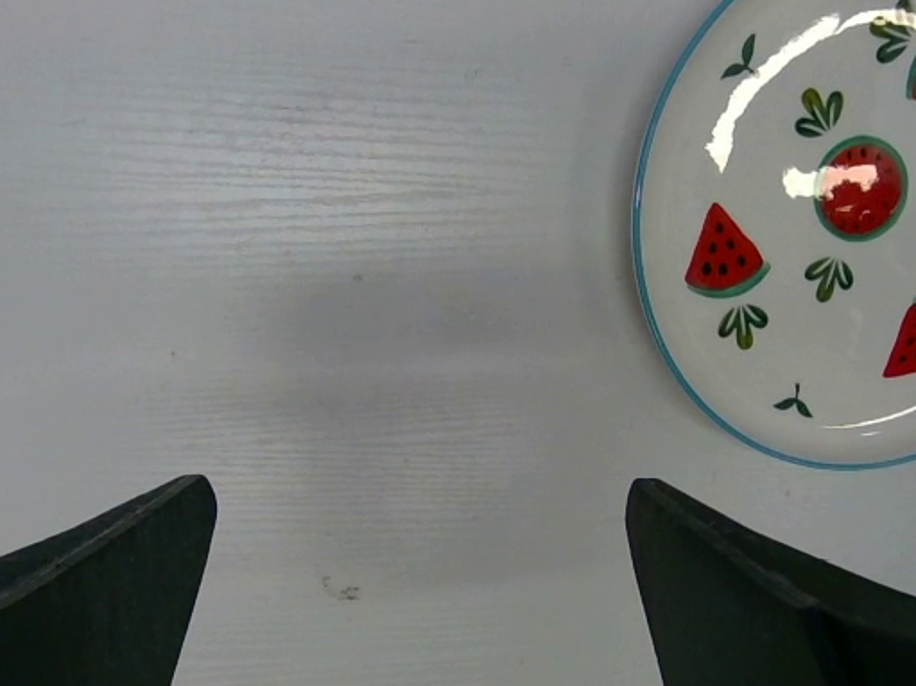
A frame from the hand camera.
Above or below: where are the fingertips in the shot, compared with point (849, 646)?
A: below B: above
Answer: B
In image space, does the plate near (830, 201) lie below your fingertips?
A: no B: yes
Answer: A
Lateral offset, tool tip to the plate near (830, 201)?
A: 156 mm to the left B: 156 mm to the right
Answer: B
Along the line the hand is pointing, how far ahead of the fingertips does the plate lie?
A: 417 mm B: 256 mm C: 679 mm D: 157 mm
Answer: D
